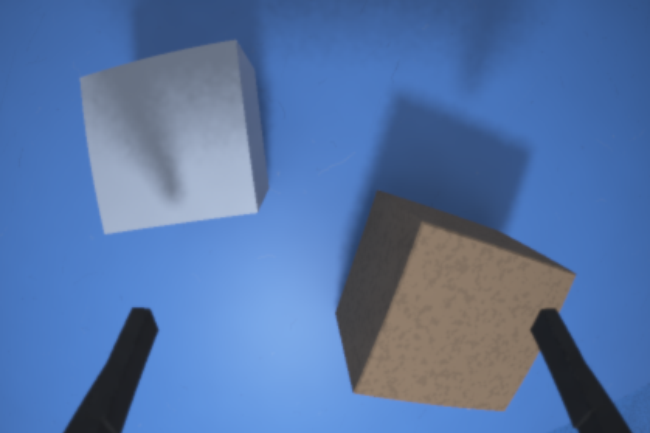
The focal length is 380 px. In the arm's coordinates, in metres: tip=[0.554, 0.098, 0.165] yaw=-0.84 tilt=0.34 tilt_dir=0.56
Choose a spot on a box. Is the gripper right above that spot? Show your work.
Box: pixel (442, 308)
Where the gripper would land: (323, 226)
Offset right in the picture ≈ 0.039 m
Offset up in the picture ≈ -0.012 m
Picture right, in the arm's axes = (cos(yaw), sin(yaw)) = (cos(-0.84), sin(-0.84)) = (0.667, -0.745)
Picture up, in the arm's axes = (-sin(yaw), cos(yaw)) = (0.745, 0.667)
Move = offset right × picture right + offset up × picture up = 0.039 × (0.667, -0.745) + (-0.012) × (0.745, 0.667) = (0.017, -0.037) m
Target = tip + move = (0.554, 0.098) + (0.017, -0.037) = (0.571, 0.061) m
Length of the move = √(0.017² + (-0.037)²) = 0.041 m
Lined up (within 0.02 m)? 0.041 ≥ 0.02, so no
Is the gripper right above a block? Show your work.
Block: pixel (176, 138)
Where the gripper would land: (323, 226)
Offset right in the picture ≈ -0.056 m
Offset up in the picture ≈ 0.047 m
Picture right, in the arm's axes = (cos(yaw), sin(yaw)) = (cos(-0.84), sin(-0.84)) = (0.667, -0.745)
Picture up, in the arm's axes = (-sin(yaw), cos(yaw)) = (0.745, 0.667)
Move = offset right × picture right + offset up × picture up = -0.056 × (0.667, -0.745) + 0.047 × (0.745, 0.667) = (-0.002, 0.073) m
Target = tip + move = (0.554, 0.098) + (-0.002, 0.073) = (0.552, 0.171) m
Length of the move = √((-0.002)² + 0.073²) = 0.073 m
Lined up (within 0.02 m)? 0.073 ≥ 0.02, so no
